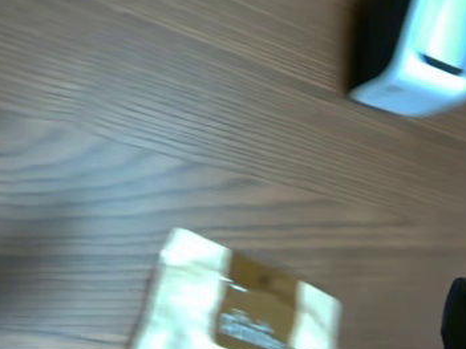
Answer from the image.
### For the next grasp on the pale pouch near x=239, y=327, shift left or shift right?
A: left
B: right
B

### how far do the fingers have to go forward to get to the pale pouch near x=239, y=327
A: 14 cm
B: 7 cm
A

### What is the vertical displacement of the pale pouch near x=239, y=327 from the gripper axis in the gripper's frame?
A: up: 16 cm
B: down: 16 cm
B

